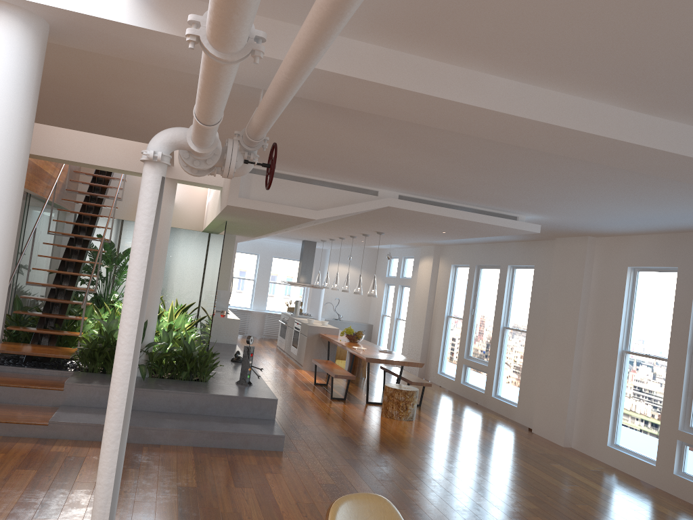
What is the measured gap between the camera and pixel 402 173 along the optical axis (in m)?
5.31

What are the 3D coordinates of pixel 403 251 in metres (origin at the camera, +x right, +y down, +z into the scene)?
(1.35, -0.20, 14.29)

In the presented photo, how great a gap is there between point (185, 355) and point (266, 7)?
191 inches

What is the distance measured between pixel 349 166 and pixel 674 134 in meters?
2.67

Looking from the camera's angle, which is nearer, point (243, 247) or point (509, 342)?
point (509, 342)

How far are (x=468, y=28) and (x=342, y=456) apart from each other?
448cm

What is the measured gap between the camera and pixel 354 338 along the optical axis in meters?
10.2

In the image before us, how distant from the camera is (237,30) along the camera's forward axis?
136cm

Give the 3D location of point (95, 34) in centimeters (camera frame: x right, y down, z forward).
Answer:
(-112, -101, 268)

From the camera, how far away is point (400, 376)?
348 inches

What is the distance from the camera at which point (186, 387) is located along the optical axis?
6.31m

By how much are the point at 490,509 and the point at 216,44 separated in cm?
457

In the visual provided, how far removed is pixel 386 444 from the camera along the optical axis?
655cm

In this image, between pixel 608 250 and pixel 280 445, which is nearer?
pixel 280 445

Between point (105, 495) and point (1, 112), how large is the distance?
1719 mm

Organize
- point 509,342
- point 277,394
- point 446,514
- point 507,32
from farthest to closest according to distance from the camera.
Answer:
point 509,342 > point 277,394 > point 446,514 > point 507,32

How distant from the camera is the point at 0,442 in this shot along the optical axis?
16.2 feet

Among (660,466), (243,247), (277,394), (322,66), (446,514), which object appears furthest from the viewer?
(243,247)

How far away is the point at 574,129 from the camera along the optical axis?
3.12 m

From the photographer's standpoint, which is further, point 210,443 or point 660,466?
point 660,466

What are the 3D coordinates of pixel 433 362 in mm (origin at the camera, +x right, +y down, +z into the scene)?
(1717, 2024, 11847)

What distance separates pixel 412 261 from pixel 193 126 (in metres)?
11.5

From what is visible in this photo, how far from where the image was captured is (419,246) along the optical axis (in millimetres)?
12980
